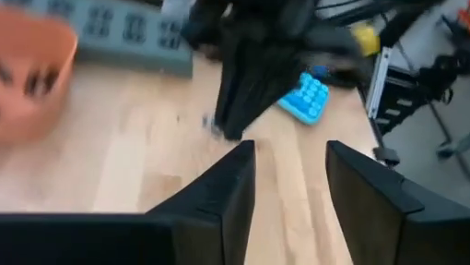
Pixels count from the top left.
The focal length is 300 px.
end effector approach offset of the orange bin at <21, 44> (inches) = 11.0
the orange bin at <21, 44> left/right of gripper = left
